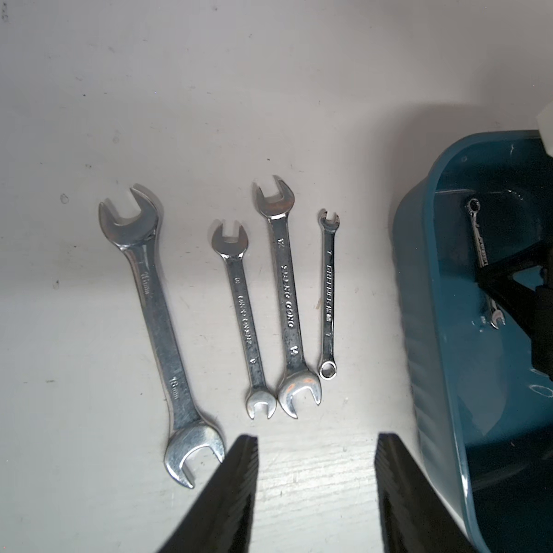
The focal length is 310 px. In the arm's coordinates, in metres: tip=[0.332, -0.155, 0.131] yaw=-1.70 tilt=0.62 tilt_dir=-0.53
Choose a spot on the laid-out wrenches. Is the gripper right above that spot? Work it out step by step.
Laid-out wrenches: pixel (284, 296)
Where the gripper would land: (273, 368)
Offset right in the image ≈ 0.006 m
Offset up in the image ≈ 0.046 m
Image right, in the arm's axes = (cos(yaw), sin(yaw)) = (cos(-1.70), sin(-1.70)) = (-0.129, -0.992)
Image up, in the arm's axes = (-sin(yaw), cos(yaw)) = (0.992, -0.129)
Move = offset right × image right + offset up × image up = 0.006 × (-0.129, -0.992) + 0.046 × (0.992, -0.129) = (0.045, -0.012) m
Target = tip + move = (0.332, -0.155) + (0.045, -0.012) = (0.377, -0.167) m
Length of the move = √(0.045² + (-0.012)²) = 0.047 m
Lined up (within 0.02 m)? 0.047 ≥ 0.02, so no
